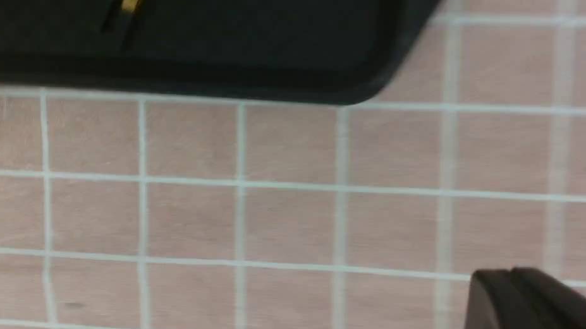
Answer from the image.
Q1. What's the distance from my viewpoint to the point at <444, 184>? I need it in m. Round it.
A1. That's 0.28 m.

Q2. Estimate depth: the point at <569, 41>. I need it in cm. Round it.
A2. Looks like 27 cm.

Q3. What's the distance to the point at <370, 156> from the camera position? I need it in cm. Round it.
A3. 28 cm.

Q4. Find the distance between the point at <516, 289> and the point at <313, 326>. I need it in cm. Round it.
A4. It comes to 21 cm.

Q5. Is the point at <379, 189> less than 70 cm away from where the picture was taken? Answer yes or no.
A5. Yes

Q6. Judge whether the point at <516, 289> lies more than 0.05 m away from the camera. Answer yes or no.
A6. Yes

